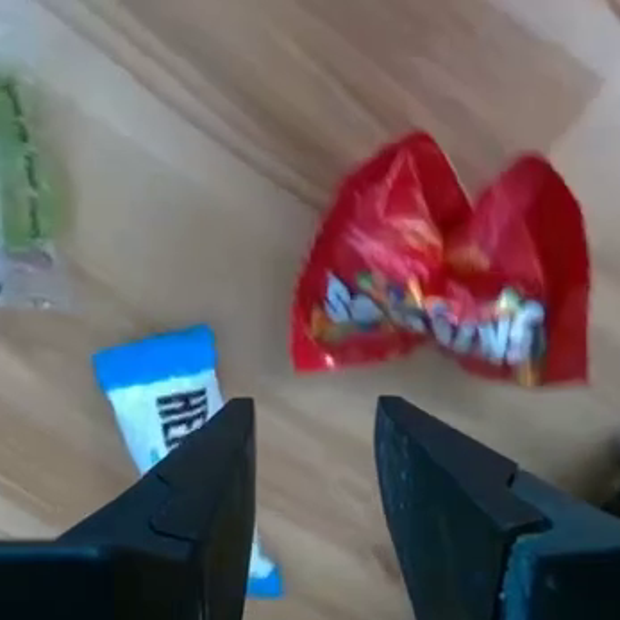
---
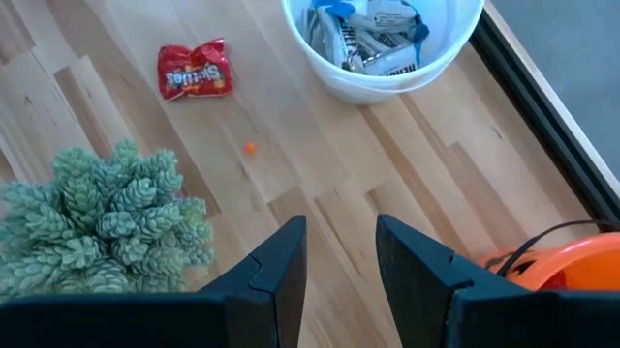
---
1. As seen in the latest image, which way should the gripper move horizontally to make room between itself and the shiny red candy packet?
Right
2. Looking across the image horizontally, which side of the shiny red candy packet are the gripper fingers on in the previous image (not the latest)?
Left
